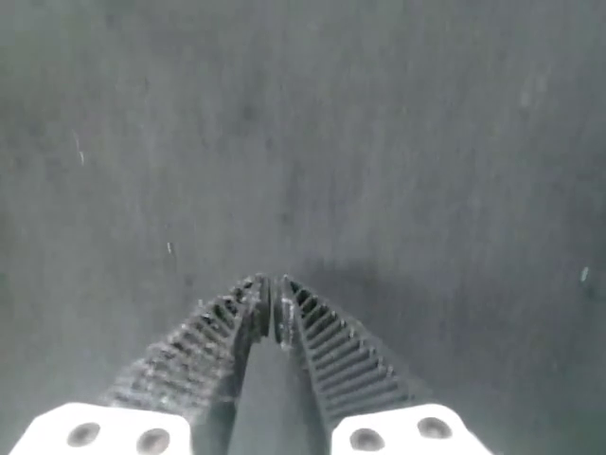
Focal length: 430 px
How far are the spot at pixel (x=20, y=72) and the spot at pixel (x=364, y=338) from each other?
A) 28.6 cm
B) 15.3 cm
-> B
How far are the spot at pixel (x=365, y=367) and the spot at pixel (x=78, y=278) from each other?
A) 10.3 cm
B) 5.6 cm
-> A
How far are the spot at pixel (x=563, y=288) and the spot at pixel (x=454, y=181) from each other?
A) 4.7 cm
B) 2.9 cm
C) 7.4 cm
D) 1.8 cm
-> A
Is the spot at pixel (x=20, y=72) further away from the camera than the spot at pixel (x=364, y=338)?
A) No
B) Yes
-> B
